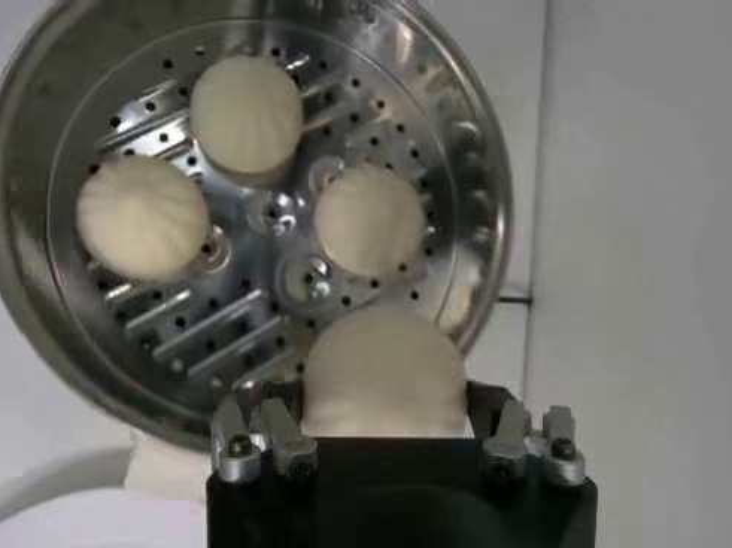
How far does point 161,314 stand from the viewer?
1.055 feet

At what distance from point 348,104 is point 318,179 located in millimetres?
62

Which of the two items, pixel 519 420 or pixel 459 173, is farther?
pixel 459 173

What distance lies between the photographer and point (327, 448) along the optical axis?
0.524ft

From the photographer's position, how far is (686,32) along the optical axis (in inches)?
16.29

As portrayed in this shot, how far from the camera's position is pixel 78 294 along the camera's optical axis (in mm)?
305

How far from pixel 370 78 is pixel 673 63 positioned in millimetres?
265

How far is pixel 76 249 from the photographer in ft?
1.012

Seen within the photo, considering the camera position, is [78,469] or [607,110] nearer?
[78,469]

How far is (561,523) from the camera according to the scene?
0.131 metres

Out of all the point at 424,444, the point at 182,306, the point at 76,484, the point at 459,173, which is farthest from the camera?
the point at 76,484

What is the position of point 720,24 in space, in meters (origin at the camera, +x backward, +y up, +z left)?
(-0.382, 0.192, -0.273)

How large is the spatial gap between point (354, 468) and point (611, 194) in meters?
0.410

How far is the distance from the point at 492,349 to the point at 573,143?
23.9cm

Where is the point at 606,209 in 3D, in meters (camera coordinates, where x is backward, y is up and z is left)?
(-0.465, 0.061, -0.225)

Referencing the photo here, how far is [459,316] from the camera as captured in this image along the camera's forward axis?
0.317m

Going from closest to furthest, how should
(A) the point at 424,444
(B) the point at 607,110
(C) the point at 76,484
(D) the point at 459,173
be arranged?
(A) the point at 424,444, (D) the point at 459,173, (C) the point at 76,484, (B) the point at 607,110

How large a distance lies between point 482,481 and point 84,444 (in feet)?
1.344

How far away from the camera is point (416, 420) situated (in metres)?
0.217

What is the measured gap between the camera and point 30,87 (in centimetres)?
25.7

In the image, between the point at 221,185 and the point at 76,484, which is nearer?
the point at 221,185

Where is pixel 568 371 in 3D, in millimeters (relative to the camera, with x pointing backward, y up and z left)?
(-472, -94, -194)

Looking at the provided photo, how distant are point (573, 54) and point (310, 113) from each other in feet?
1.231
